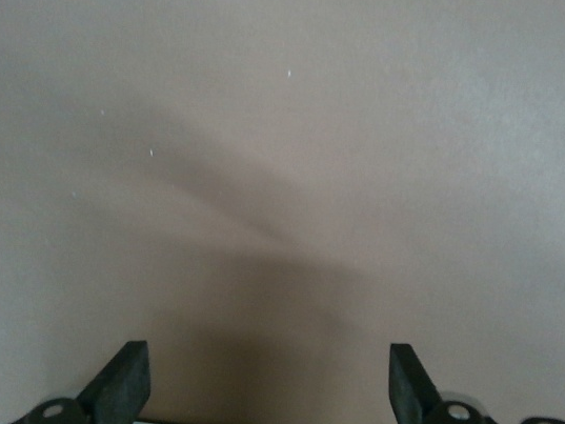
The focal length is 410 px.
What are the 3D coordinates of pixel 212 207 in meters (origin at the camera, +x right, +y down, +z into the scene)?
(-0.045, -0.003, 0.262)

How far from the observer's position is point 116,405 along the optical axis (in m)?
0.12

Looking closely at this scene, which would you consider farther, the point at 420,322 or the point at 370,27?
the point at 420,322

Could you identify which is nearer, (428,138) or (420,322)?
(428,138)

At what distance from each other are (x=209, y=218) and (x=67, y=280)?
112mm

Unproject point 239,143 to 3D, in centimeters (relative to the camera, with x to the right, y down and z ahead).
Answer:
(-2.6, -4.1, 24.8)

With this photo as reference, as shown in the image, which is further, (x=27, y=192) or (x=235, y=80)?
(x=27, y=192)

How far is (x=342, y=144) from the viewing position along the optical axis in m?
0.24

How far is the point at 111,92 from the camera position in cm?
24.0

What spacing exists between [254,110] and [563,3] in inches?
7.03

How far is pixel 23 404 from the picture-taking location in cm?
32.6

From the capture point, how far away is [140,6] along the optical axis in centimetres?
22.4

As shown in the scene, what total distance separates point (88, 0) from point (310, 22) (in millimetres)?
122

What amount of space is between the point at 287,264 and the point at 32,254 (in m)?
0.17

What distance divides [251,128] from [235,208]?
0.171ft

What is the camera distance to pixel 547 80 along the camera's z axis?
0.746 feet

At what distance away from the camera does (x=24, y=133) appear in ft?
0.82

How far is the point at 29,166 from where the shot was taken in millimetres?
258

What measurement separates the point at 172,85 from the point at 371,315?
0.654 feet

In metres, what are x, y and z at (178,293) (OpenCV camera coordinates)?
(-0.072, 0.056, 0.285)

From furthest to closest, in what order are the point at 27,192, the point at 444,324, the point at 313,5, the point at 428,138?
the point at 444,324 → the point at 27,192 → the point at 428,138 → the point at 313,5

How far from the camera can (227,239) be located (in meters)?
0.27

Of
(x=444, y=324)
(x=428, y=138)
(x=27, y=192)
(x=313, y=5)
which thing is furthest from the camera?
(x=444, y=324)
